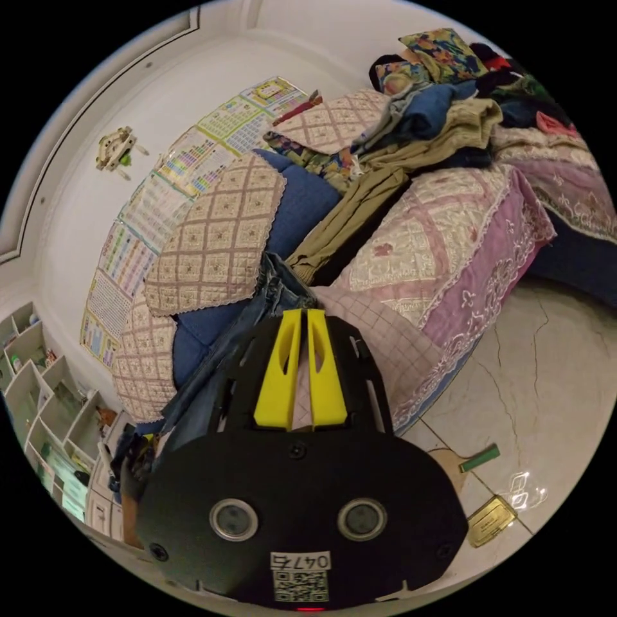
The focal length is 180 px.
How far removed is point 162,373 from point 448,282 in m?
1.667

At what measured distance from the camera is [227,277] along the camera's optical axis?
0.988m

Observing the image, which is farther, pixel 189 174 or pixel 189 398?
pixel 189 174

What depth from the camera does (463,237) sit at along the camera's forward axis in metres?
0.270

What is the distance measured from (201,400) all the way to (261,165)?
141.4cm

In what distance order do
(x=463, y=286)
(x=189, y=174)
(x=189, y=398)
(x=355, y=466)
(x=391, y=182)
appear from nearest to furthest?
(x=355, y=466) → (x=463, y=286) → (x=391, y=182) → (x=189, y=398) → (x=189, y=174)

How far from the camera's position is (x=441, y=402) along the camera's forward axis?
59.2 cm

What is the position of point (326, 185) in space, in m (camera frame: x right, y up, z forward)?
(0.106, 0.837, 1.029)

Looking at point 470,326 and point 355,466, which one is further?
point 470,326

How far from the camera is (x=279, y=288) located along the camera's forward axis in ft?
1.634

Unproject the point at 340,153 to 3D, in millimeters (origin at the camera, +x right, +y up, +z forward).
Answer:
(197, 1033, 902)

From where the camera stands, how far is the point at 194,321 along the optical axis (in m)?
1.055

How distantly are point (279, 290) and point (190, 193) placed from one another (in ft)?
5.717

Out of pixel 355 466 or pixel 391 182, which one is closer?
pixel 355 466

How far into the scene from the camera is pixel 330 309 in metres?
0.331

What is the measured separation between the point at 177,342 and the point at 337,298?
1.289m

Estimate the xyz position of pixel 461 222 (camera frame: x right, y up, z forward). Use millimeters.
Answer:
(317, 187, 270)

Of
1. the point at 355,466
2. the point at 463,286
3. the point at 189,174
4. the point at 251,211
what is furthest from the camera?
the point at 189,174

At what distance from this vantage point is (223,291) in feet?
3.273

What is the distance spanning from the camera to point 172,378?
3.430 ft

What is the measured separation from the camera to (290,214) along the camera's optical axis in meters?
0.973

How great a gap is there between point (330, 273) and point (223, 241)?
2.767 feet

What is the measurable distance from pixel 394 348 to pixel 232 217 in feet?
3.725
